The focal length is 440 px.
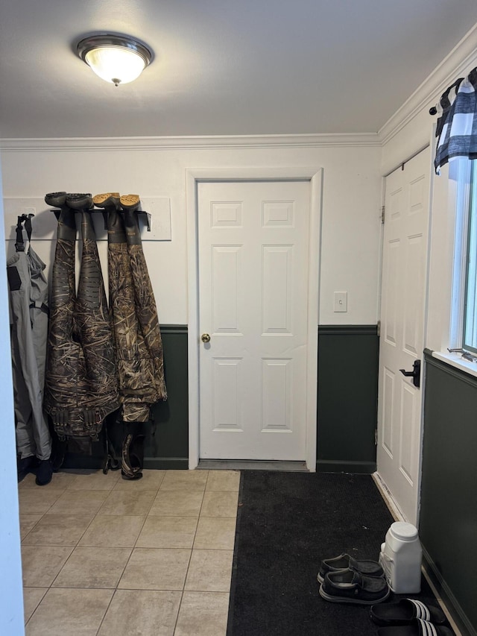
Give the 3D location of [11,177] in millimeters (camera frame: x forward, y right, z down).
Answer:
(2941, -1518, -937)

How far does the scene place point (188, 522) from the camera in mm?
2432

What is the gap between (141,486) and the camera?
2822 mm

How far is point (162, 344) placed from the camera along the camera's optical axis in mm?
3002

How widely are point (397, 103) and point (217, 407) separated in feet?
7.07

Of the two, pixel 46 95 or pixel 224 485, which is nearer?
pixel 46 95

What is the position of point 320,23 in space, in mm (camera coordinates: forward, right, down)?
(1515, 284, -1014)

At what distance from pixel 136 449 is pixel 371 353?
5.58ft

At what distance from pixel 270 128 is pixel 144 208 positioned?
0.95 meters

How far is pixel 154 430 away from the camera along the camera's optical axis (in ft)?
9.99

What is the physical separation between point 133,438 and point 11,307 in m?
1.13

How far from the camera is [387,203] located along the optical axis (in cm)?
274

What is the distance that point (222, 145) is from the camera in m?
2.86

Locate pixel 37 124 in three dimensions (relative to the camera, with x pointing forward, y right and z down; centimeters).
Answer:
(258, -118, -113)

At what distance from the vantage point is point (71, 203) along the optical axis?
8.93 feet

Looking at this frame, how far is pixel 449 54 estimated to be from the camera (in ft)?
5.70

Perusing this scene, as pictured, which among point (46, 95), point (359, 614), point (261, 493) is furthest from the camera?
point (261, 493)

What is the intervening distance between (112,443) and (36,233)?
5.00 ft

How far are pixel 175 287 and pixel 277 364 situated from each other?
2.88 ft

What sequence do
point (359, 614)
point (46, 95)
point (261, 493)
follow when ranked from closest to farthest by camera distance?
point (359, 614), point (46, 95), point (261, 493)

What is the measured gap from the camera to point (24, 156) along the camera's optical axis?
292cm

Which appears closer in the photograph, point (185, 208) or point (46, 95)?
point (46, 95)

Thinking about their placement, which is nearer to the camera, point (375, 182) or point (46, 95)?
point (46, 95)
